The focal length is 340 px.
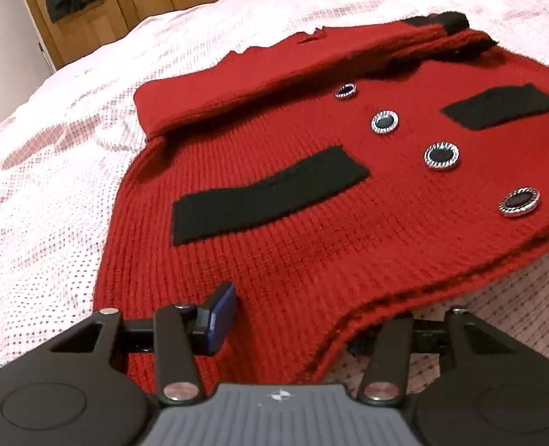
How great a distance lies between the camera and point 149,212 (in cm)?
22.9

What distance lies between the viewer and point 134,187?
25.7 centimetres

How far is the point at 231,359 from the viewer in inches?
5.30

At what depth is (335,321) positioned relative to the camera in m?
0.115

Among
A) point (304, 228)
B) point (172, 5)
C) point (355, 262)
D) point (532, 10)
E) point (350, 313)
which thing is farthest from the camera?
point (172, 5)

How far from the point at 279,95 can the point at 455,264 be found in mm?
265

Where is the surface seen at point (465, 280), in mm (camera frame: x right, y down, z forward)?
(72, 22, 111)

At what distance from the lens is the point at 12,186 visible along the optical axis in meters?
0.391

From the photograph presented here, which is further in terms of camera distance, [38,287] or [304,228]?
[38,287]

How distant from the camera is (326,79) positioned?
32.5 cm

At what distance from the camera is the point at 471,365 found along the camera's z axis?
0.062 m

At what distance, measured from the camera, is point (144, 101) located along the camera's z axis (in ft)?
1.213

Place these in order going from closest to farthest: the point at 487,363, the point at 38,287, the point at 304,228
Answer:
the point at 487,363
the point at 304,228
the point at 38,287

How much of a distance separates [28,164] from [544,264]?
0.612 metres

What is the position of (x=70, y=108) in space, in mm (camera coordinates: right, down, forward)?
(-435, -239, 590)

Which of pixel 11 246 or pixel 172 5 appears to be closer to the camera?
pixel 11 246

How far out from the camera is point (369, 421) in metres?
0.052

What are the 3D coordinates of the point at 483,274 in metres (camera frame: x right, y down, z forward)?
(0.080, 0.020, 0.110)

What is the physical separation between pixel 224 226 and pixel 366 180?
8.8cm

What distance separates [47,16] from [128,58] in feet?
10.819

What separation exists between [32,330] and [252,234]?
177 millimetres

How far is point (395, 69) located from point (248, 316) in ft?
1.020

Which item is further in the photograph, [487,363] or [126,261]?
[126,261]
